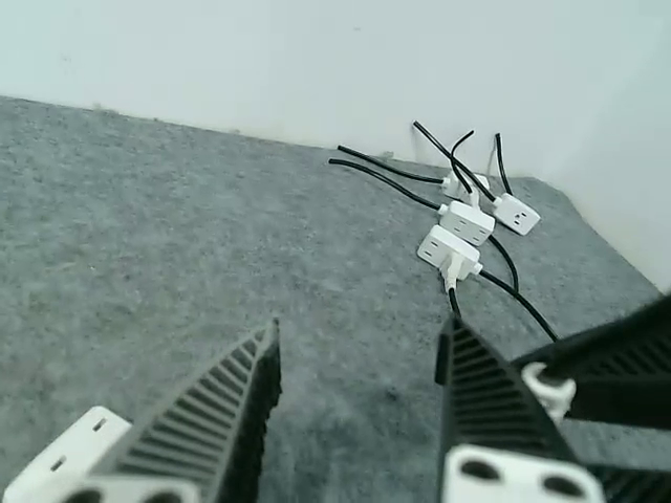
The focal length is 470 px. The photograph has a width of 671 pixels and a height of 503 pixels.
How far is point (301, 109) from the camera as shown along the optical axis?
488 millimetres

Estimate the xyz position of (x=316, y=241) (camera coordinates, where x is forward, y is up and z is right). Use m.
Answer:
(0.366, 0.009, -0.013)

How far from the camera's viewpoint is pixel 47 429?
20.1cm

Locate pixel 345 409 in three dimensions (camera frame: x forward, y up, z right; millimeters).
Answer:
(263, -87, 7)

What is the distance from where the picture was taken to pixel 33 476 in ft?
0.539

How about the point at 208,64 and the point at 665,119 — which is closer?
the point at 208,64

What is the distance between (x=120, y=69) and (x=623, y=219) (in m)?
0.614

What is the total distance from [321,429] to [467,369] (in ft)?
0.527

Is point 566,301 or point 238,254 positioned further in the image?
point 566,301

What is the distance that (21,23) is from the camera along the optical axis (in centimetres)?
33.3

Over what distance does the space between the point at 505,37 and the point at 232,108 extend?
1.062 feet

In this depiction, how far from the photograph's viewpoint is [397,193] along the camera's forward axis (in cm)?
47.5

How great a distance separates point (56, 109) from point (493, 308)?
0.380 metres

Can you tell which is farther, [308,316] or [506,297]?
[506,297]

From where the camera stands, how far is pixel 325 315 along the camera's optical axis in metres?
0.310

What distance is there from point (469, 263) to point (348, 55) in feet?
0.784

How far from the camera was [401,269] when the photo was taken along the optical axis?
1.244ft

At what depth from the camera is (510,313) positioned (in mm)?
389

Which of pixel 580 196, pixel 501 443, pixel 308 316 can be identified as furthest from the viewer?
pixel 580 196

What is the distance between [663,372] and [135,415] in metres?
0.206

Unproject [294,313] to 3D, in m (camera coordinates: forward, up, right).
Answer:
(0.301, -0.039, -0.025)

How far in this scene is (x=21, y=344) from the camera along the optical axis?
8.81 inches

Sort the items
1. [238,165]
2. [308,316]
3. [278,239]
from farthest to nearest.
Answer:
[238,165] → [278,239] → [308,316]
